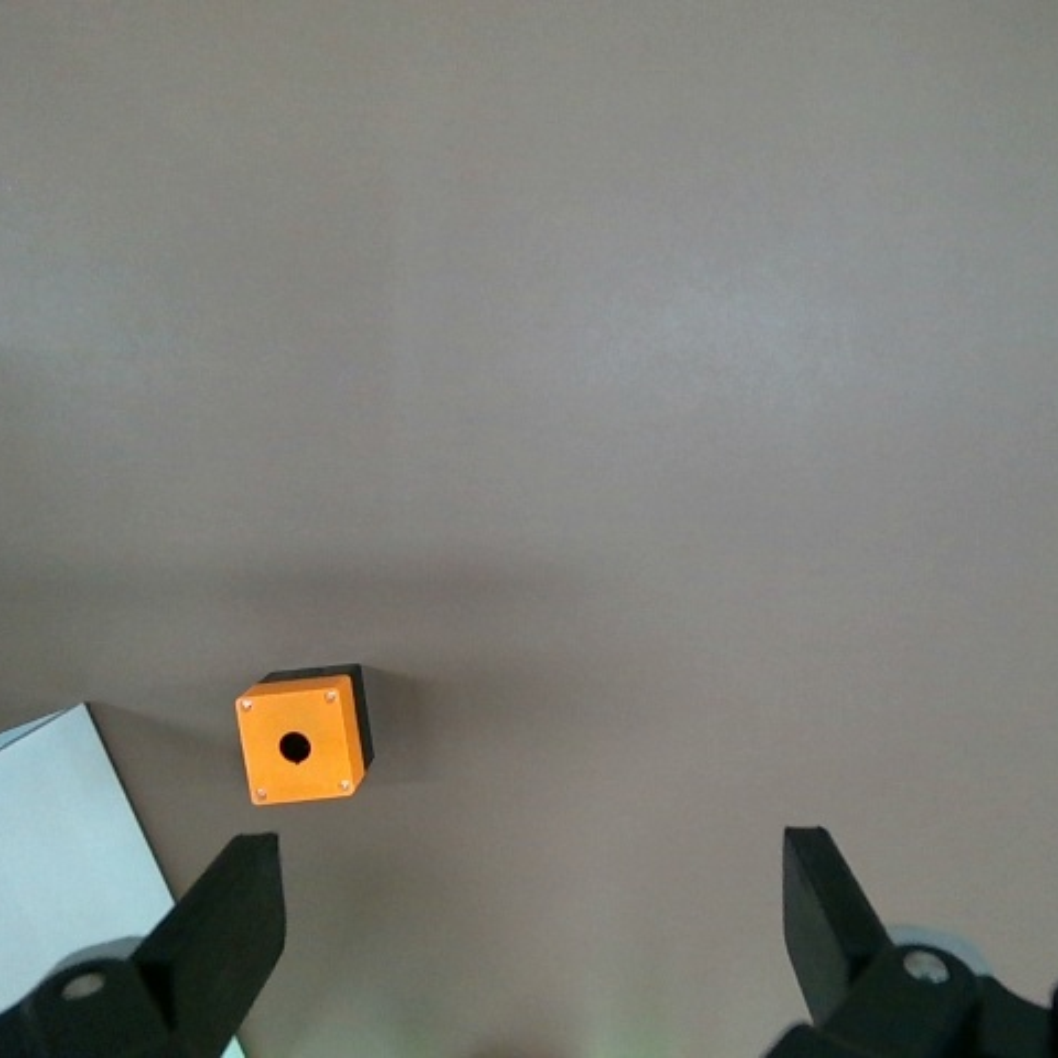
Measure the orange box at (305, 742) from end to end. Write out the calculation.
Actual size ~ 8.8 cm
Opposite edges: (297, 672), (313, 799)
Apparent size = sqrt((313 - 297)**2 + (799 - 672)**2) = 128 px
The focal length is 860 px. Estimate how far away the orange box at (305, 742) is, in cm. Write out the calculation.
Distance from the camera = focal length * actual size / apparent size = 860 * 8.8 / 128 = 59.1 cm
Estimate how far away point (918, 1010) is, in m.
0.10
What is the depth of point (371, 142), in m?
0.59
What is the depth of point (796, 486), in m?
0.62
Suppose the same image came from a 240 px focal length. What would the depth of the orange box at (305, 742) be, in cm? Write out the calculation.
Distance from the camera = focal length * actual size / apparent size = 240 * 8.8 / 128 = 16.5 cm
